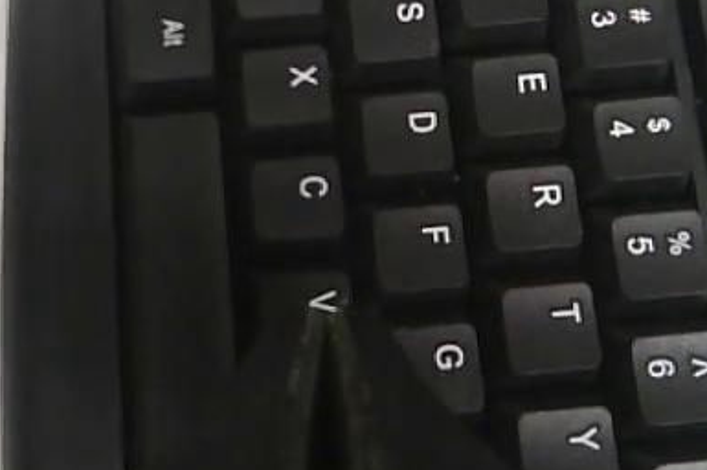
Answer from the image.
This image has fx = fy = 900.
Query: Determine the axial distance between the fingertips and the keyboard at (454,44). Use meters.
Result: 0.049
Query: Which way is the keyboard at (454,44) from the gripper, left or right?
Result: right
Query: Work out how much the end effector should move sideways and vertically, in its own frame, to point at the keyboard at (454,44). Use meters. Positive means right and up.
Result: (0.023, 0.039)
